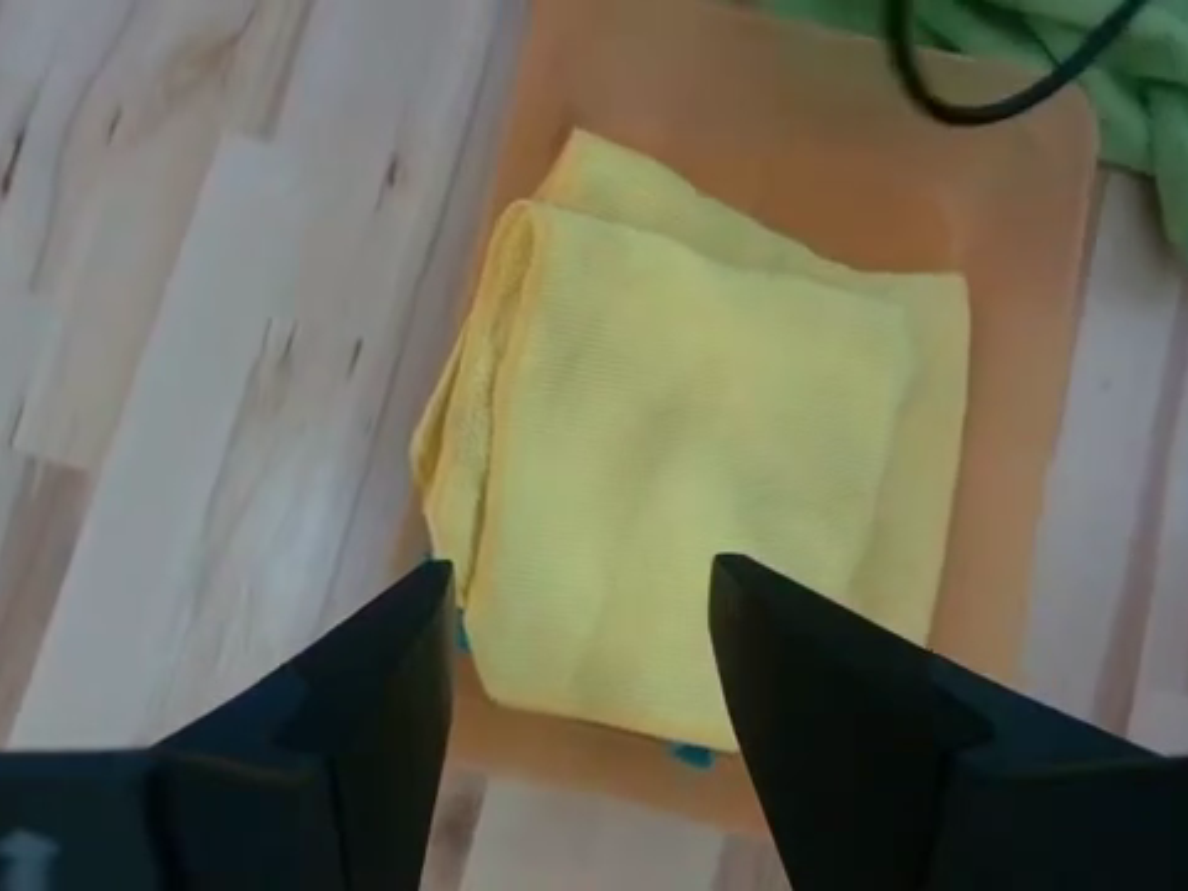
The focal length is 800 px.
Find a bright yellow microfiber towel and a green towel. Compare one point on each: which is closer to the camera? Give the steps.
Bright yellow microfiber towel: pixel (699, 407), depth ≈ 26.7 cm
Green towel: pixel (1181, 85), depth ≈ 29.6 cm
Compare the depths: 26.7 < 29.6
Closer to the camera: bright yellow microfiber towel
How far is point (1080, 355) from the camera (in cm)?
31.1
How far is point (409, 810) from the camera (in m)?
0.078
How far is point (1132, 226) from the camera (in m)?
0.318
